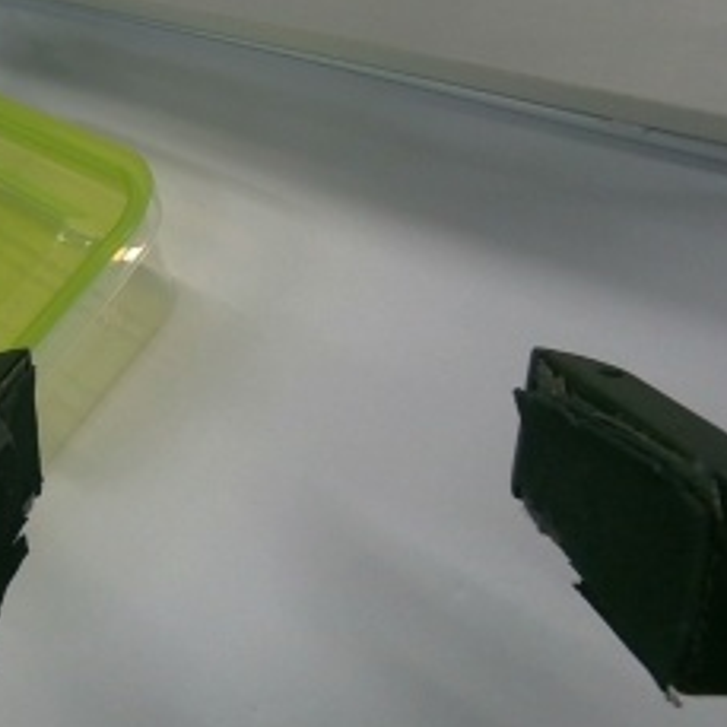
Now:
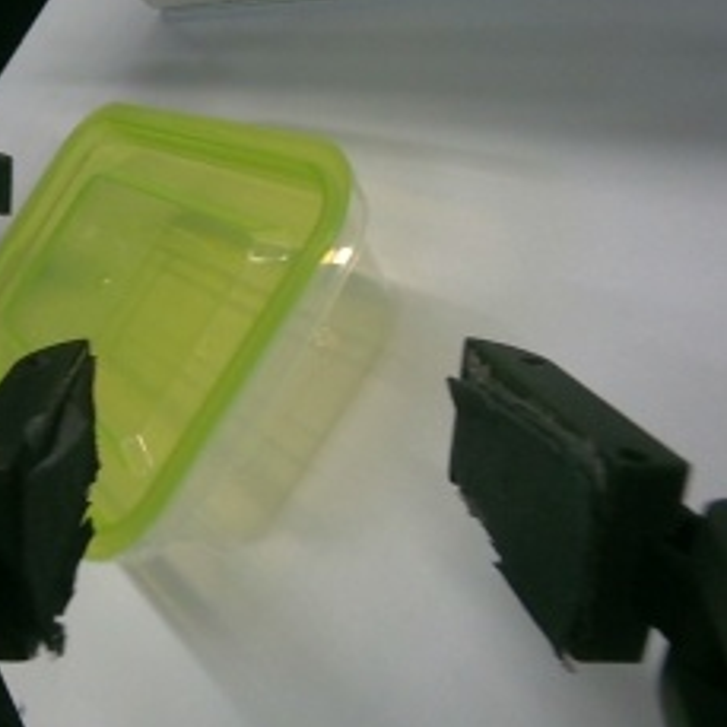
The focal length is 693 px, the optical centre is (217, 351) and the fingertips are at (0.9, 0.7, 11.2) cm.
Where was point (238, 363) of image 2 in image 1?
[38, 324]
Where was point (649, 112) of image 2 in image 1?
[374, 183]
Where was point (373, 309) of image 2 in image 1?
[154, 297]
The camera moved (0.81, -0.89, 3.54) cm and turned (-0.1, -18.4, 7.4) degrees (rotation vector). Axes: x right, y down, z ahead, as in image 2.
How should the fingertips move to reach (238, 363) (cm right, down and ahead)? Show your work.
Same point in image 1: (38, 324)
Lens distortion: small
Corrected for the turn = (38, 324) rotated by (0.1, 18.4, -7.4) degrees = (262, 332)
Shift in y = 332 - 363 = -31 px
Pixels from centre = 332 - 351 = -19 px
Depth = (focal length × move down - pixels from centre × move ahead) / shift = (693 × (-0.89) - (-19) × 3.54) / (-31) = (-616.77 - (-67.26)) / (-31) = -549.51 / (-31) = 17.7 cm
Right of the camera = (x - centre x) × depth / focal length = (238 - 217) × 17.7 / 693 = 0.5 cm
Down from the camera = (y - centre y) × depth / focal length = (363 - 351) × 17.7 / 693 = 0.3 cm
Offset = (right, down, depth) - fingertips = (0.5, 0.3, 17.7) - (0.9, 0.7, 11.2) = (-0.4, -0.4, 6.5) cm
Between the fingers? no
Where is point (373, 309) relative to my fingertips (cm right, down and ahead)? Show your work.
Same point in image 1: (154, 297)
Lens distortion: small
Corrected for the turn = (154, 297) rotated by (0.1, 18.4, -7.4) degrees = (372, 289)
Shift in y = 289 - 309 = -20 px
Pixels from centre = 289 - 351 = -62 px
Depth = (focal length × move down - pixels from centre × move ahead) / shift = (693 × (-0.89) - (-62) × 3.54) / (-20) = (-616.77 - (-219.48)) / (-20) = -397.29 / (-20) = 19.9 cm
Right of the camera = (x - centre x) × depth / focal length = (373 - 217) × 19.9 / 693 = 4.5 cm
Down from the camera = (y - centre y) × depth / focal length = (309 - 351) × 19.9 / 693 = -1.2 cm
Offset = (right, down, depth) - fingertips = (4.5, -1.2, 19.9) - (0.9, 0.7, 11.2) = (3.6, -1.9, 8.7) cm
Between the fingers? no
